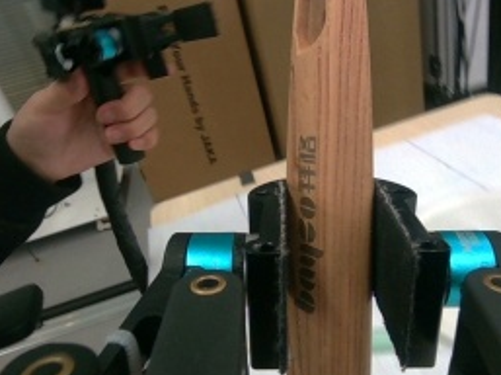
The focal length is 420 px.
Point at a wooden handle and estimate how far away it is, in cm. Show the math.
Pixel: (332, 127)
Opposite edges: (289, 201), (371, 201)
Apparent size = 371 - 289 = 82 px
Real size: about 1.8 cm
Distance = focal length * real size / apparent size = 420 * 1.8 / 82 = 9.2 cm
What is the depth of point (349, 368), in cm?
9.8
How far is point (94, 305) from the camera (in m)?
1.432
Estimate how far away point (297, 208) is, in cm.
9.6
